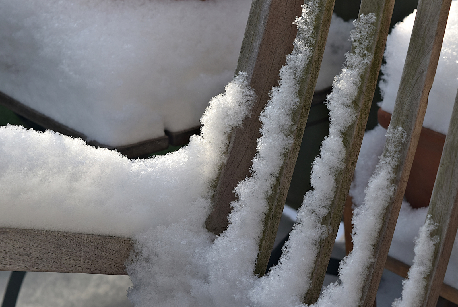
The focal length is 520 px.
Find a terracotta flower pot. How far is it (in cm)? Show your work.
Pixel: (421, 163)
Opposite edges: (390, 114), (427, 204)
Size in the image = √((427 - 390)² + (204 - 114)²) = 97 px
Actual size ≈ 15.0 cm
Depth = focal length · actual size / size in the image = 520 · 15.0 / 97 = 80.4 cm
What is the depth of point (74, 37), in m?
0.785
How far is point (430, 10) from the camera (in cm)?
53.2
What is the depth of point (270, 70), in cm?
59.7
